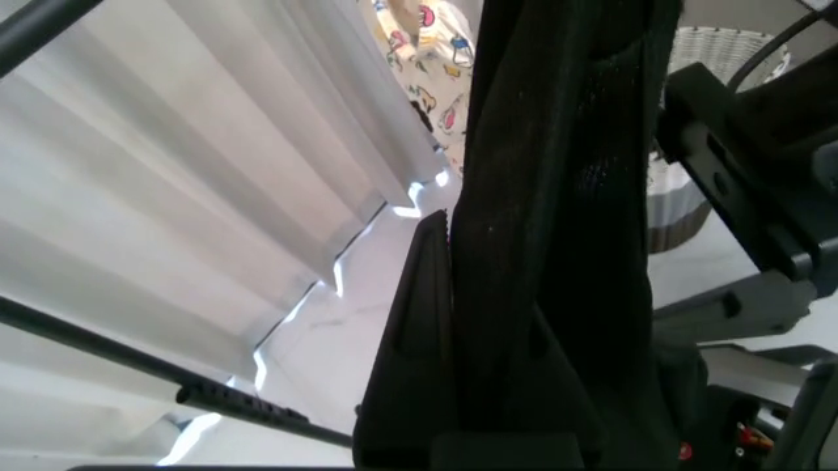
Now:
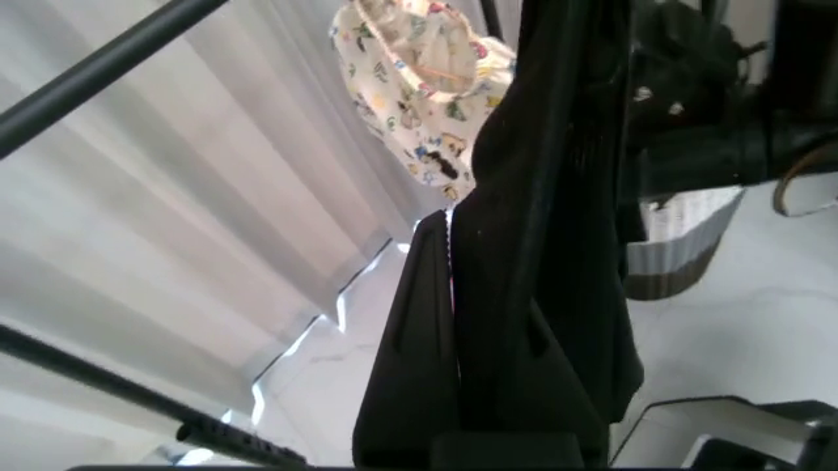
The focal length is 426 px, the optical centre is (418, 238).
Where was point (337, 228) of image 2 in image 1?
[330, 192]
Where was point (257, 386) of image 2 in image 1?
[258, 353]
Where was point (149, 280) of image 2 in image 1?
[142, 250]
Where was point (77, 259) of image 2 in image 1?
[66, 231]
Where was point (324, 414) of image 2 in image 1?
[325, 377]
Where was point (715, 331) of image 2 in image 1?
[712, 283]
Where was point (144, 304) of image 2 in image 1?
[139, 274]
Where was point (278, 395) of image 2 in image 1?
[280, 361]
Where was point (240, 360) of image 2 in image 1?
[240, 327]
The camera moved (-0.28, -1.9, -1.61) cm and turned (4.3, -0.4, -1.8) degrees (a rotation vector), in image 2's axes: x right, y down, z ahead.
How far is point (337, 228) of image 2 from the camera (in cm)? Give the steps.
In image 1: (330, 192)
Lens distortion: small
Corrected for the turn = (330, 192) rotated by (-4.3, 0.4, 1.8) degrees = (335, 222)
Disparity in y = 222 − 228 = -6 px, too small to triangulate
Depth by eye ≈ 146.8 cm
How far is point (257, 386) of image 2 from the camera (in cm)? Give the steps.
In image 1: (258, 353)
Lens distortion: small
Corrected for the turn = (258, 353) rotated by (-4.3, 0.4, 1.8) degrees = (254, 383)
Disparity in x = 254 − 257 = -3 px, too small to triangulate
Depth by eye ≈ 147.1 cm
